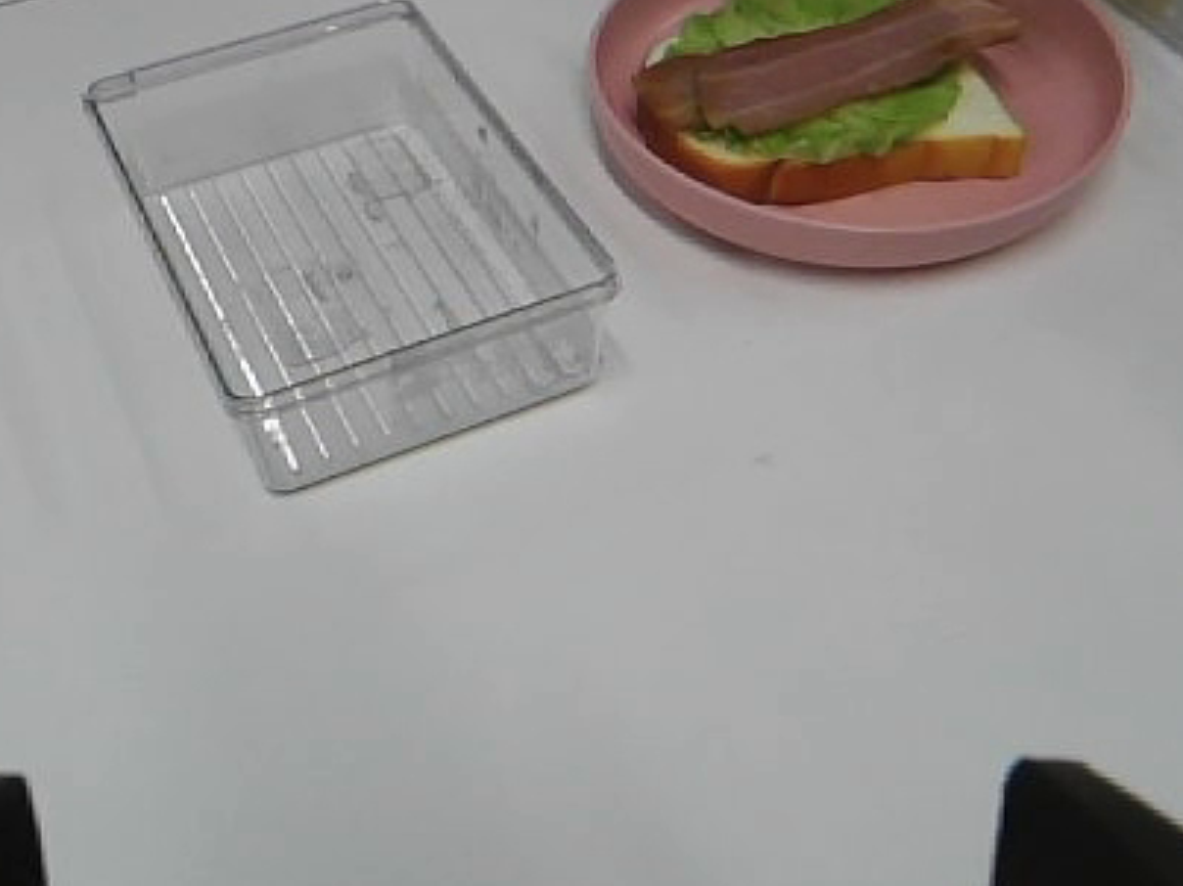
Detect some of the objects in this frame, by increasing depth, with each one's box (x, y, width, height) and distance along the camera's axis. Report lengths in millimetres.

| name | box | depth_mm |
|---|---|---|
| clear plastic basket | [85, 0, 531, 490] | 547 |
| bread slice | [640, 62, 387, 143] | 549 |

